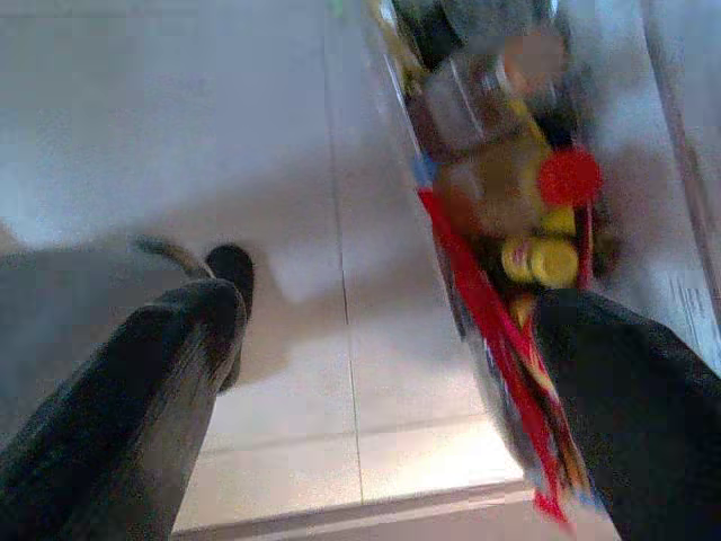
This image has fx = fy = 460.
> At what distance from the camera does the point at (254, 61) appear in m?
0.575 metres.
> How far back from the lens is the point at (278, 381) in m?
0.654 metres.
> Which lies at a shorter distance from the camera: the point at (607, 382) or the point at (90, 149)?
The point at (607, 382).
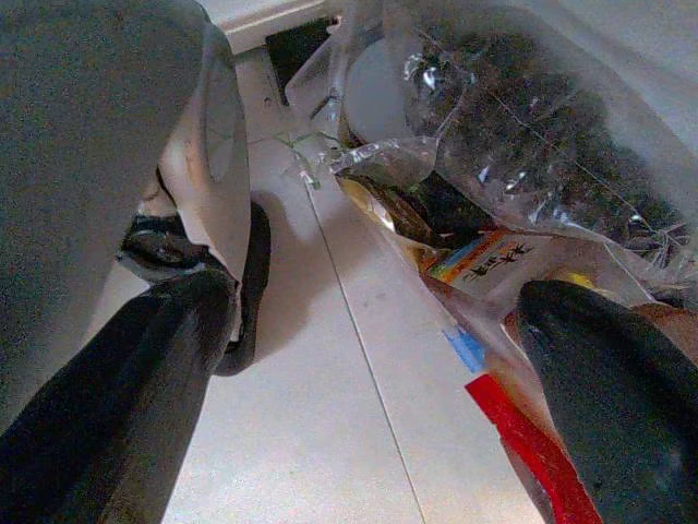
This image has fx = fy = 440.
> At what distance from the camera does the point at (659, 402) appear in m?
0.062 metres.
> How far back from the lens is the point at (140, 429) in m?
0.063 metres.
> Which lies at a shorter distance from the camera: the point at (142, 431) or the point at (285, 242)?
The point at (142, 431).
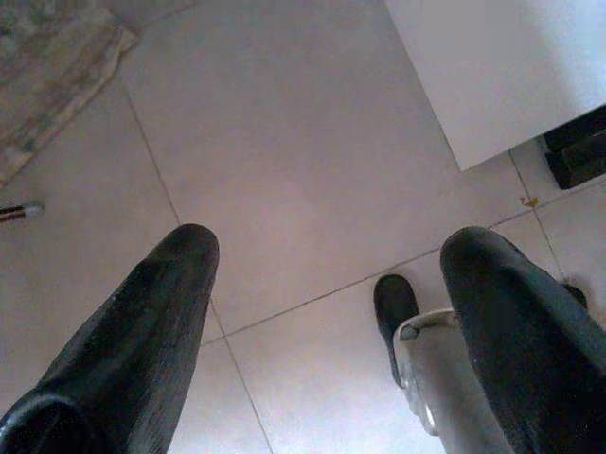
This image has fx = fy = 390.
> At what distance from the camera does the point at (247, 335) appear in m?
0.643 metres.
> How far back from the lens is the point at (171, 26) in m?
0.652 metres.
